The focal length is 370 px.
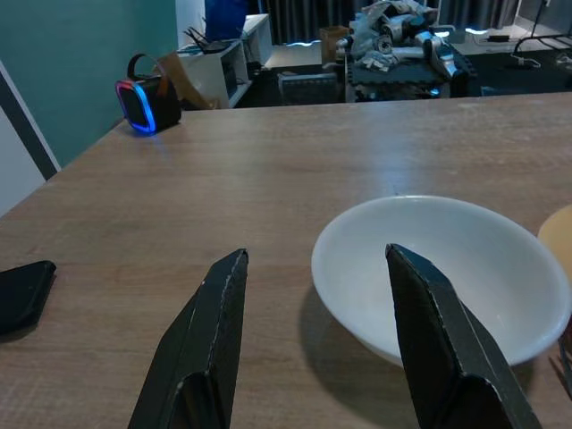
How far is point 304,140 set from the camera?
19.87 inches

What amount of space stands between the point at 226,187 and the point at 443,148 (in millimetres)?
269

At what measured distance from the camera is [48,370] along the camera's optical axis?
252 mm

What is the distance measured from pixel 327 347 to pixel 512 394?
18.7 centimetres

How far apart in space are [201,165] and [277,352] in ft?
0.985

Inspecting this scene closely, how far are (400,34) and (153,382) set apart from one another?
1896mm

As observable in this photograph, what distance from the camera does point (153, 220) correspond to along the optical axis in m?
0.387

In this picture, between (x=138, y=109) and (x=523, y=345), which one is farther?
(x=138, y=109)

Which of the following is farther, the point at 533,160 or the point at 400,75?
the point at 400,75

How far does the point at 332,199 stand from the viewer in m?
0.382

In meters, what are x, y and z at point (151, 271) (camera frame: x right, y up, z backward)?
(-0.121, -0.050, -0.321)

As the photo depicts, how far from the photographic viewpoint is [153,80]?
54.0cm

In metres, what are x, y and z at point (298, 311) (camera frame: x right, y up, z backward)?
(0.007, -0.071, -0.266)

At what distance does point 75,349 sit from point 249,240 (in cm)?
16.0

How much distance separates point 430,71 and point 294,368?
5.059 ft

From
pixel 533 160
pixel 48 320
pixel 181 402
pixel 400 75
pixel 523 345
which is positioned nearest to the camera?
pixel 181 402

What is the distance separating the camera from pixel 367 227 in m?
0.275

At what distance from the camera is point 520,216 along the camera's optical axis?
33.2 cm

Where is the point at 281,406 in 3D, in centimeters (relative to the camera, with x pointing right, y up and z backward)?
(-0.4, -11.2, -21.3)

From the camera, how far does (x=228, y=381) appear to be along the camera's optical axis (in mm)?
76

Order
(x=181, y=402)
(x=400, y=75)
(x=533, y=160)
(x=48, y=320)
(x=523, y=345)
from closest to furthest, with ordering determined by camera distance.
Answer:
(x=181, y=402), (x=523, y=345), (x=48, y=320), (x=533, y=160), (x=400, y=75)

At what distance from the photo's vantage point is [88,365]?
251 millimetres

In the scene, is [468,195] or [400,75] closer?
[468,195]
